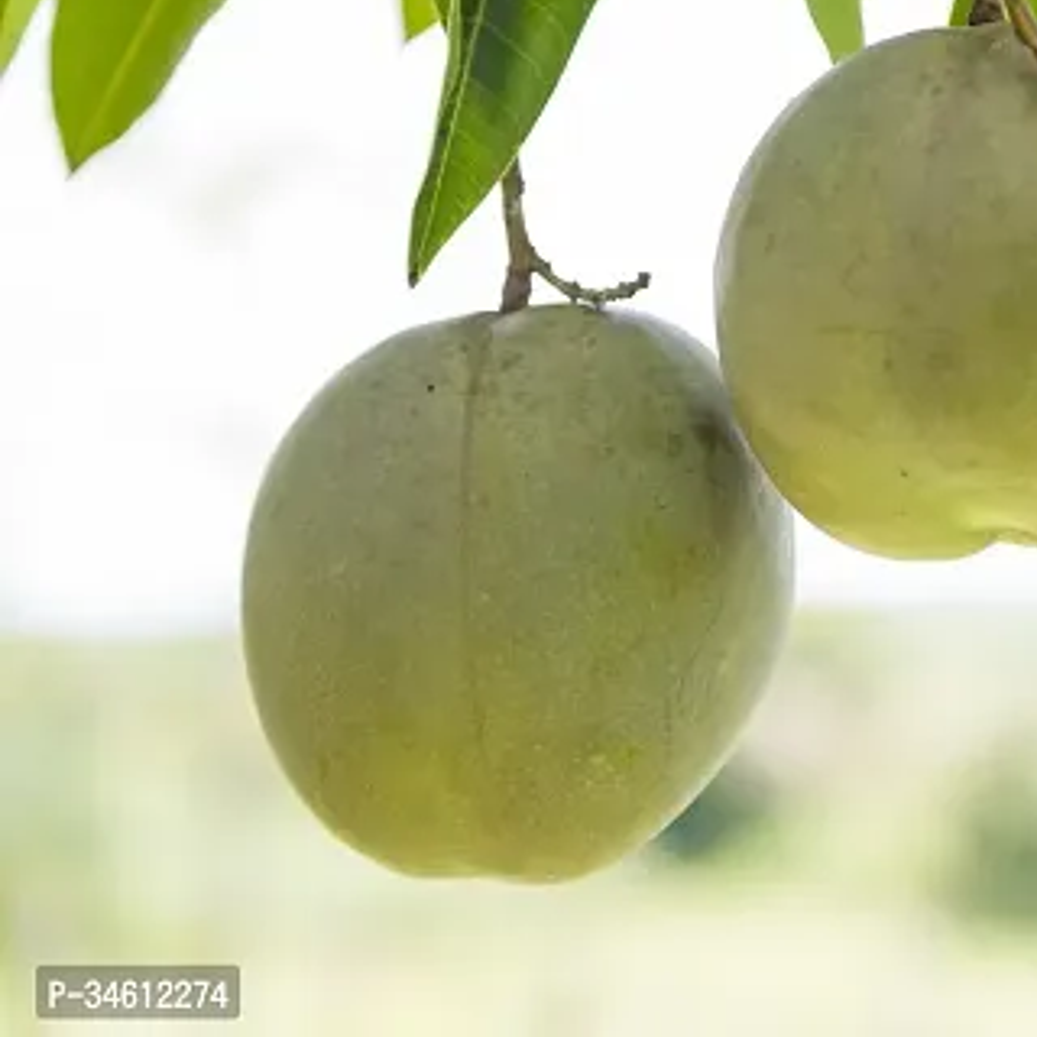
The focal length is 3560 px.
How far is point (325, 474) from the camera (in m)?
0.59
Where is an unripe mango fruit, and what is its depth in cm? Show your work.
Position in the image: (510, 594)
Opposite edges: (387, 860), (640, 315)
Size in the image = sqrt((640 - 387)^2 + (860 - 315)^2) = 601 px
Physical size: about 9.7 cm
Depth = focal length * physical size / size in the image = 3560 * 9.7 / 601 = 57.5 cm
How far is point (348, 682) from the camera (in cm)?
57.6
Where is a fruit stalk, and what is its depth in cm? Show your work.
Position in the image: (536, 260)
Opposite edges: (500, 209), (604, 306)
Size in the image = sqrt((604 - 500)^2 + (306 - 209)^2) = 142 px
Physical size: about 2.4 cm
Depth = focal length * physical size / size in the image = 3560 * 2.4 / 142 = 60.2 cm
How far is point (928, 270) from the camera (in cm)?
51.6
